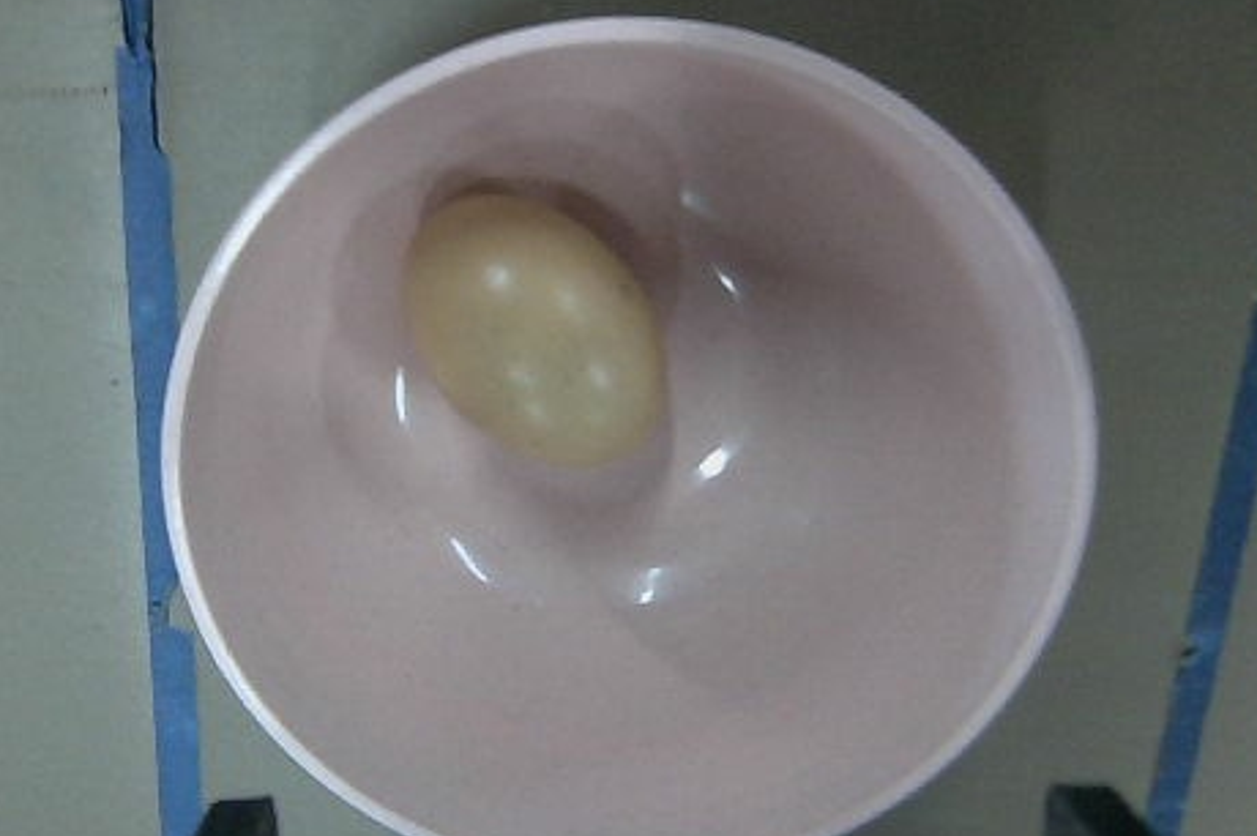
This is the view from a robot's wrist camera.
far object the egg @ (x=536, y=331) vs the bowl @ (x=676, y=659): the bowl
Distance (the egg @ (x=536, y=331), the bowl @ (x=676, y=659)): 80 millimeters
gripper opening for the egg @ (x=536, y=331): 57 millimeters
